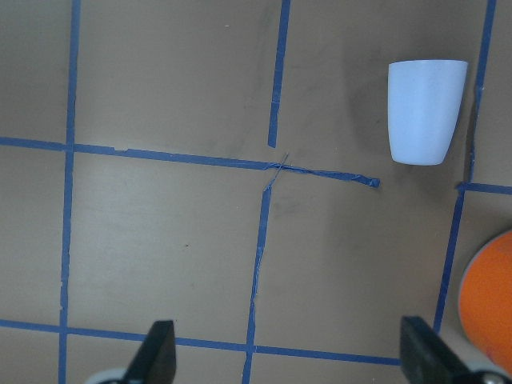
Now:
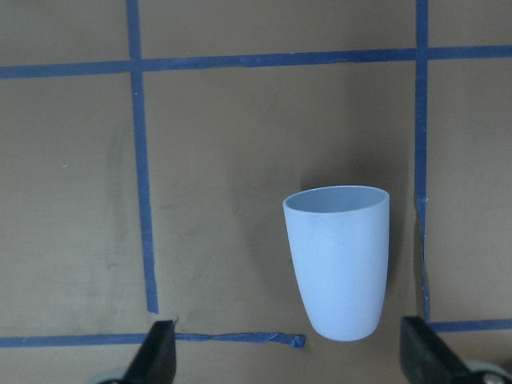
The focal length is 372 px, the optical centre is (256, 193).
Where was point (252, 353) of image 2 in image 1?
[338, 188]
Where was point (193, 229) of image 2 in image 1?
[311, 86]
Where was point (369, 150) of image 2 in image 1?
[447, 44]
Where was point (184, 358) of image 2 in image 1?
[287, 185]
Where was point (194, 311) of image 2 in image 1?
[301, 150]
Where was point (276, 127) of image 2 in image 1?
[384, 18]
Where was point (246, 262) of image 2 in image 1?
[346, 117]
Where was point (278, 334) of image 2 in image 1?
[360, 176]
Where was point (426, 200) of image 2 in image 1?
[482, 88]
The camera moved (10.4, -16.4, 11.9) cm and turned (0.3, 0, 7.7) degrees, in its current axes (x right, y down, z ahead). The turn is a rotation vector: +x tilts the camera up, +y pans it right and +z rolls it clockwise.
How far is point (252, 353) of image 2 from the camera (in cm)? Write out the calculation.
Match in image 1: (338, 188)
Lens distortion: small
With the camera's turn undone = (338, 188) rotated by (-0.3, 0, -7.7) degrees = (337, 179)
Shift in y = 179 - 353 = -174 px
Pixels from centre = 179 - 193 = -14 px
Depth = (focal length × move down - pixels from centre × move ahead) / shift = (372 × (-16.4) - (-14) × 11.9) / (-174) = (-6100.8 - (-166.6)) / (-174) = -5934.2 / (-174) = 34.1 cm
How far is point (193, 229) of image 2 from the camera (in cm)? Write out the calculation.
Match in image 1: (311, 86)
Lens distortion: small
With the camera's turn undone = (311, 86) rotated by (-0.3, 0, -7.7) degrees = (296, 82)
Shift in y = 82 - 229 = -147 px
Pixels from centre = 82 - 193 = -111 px
Depth = (focal length × move down - pixels from centre × move ahead) / shift = (372 × (-16.4) - (-111) × 11.9) / (-147) = (-6100.8 - (-1320.9)) / (-147) = -4779.9 / (-147) = 32.5 cm
